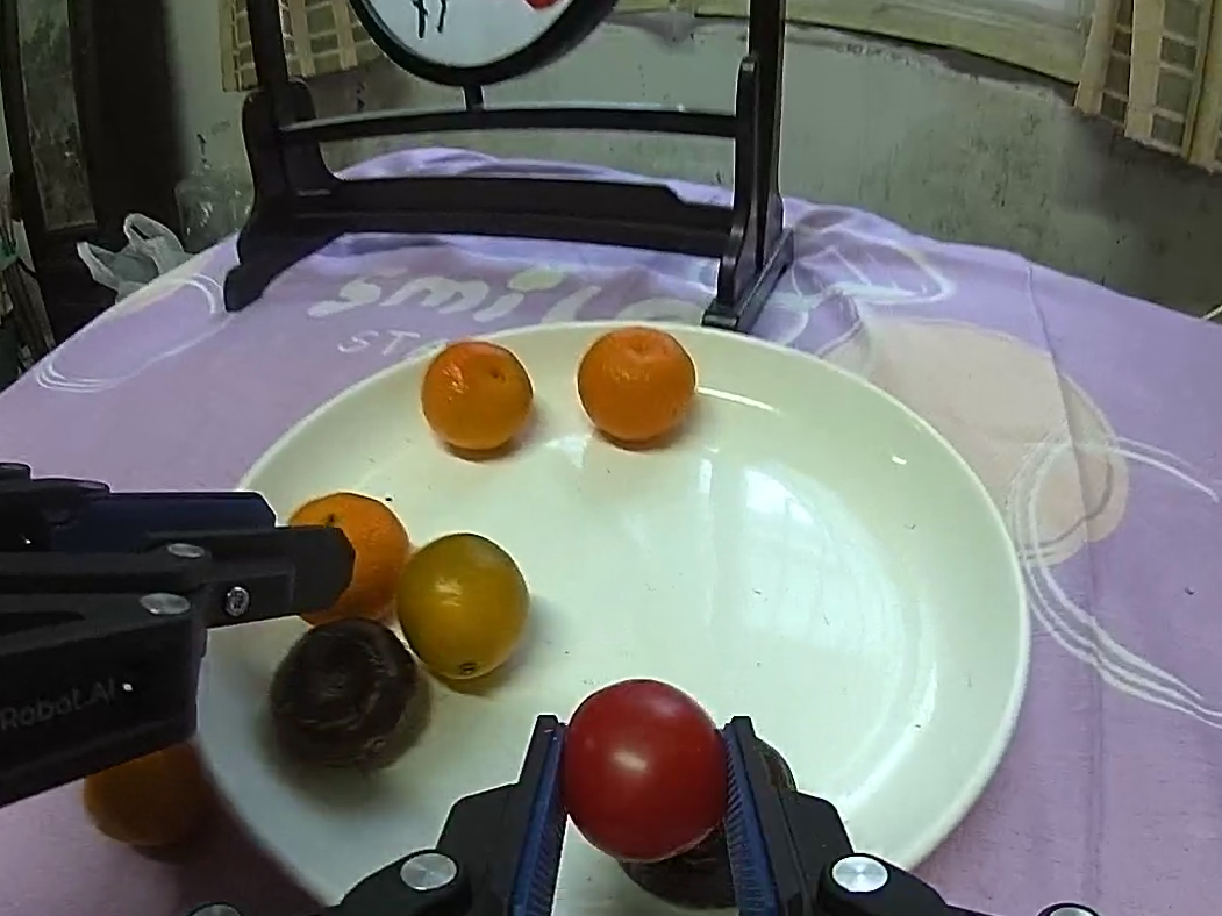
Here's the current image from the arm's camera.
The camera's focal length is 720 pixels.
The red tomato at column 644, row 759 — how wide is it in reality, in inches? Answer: Approximately 1.0 inches.
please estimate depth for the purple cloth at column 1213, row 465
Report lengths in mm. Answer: Approximately 264 millimeters.
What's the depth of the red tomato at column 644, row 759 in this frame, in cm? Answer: Approximately 10.6 centimeters.
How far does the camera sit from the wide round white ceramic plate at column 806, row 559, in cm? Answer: Approximately 23.7 centimeters.
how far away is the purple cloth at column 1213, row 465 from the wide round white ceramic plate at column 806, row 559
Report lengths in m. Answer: Approximately 0.226 meters.
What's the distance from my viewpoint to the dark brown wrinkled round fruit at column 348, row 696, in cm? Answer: Approximately 17.1 centimeters.
